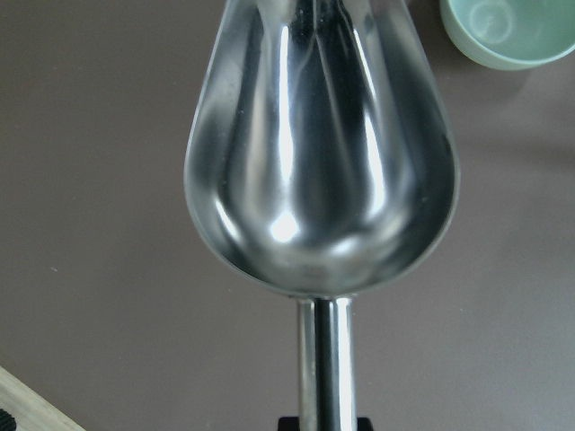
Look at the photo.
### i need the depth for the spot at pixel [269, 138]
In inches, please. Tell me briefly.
Depth: 6.1 in.

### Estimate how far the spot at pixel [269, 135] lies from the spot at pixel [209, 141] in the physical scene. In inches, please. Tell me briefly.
My estimate is 0.9 in.

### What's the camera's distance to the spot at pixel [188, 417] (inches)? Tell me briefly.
That's 14.2 in.

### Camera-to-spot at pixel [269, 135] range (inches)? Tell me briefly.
Maybe 6.1 in.

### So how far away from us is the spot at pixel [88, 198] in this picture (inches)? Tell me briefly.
Maybe 14.7 in.

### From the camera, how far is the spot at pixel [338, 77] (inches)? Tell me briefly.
The camera is 6.6 in from the spot at pixel [338, 77].

